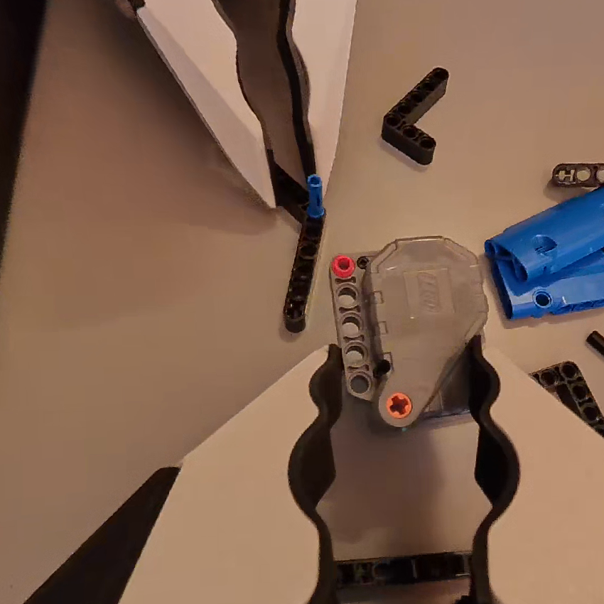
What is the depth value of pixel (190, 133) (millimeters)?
241 millimeters, roughly.
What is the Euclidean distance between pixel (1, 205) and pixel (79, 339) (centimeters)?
Straight line: 5.4 centimeters.
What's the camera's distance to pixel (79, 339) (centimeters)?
Its depth is about 20.1 centimeters.
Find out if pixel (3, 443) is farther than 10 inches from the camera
no
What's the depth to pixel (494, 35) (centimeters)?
I'd say 26.6 centimeters.
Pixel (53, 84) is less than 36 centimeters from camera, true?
yes
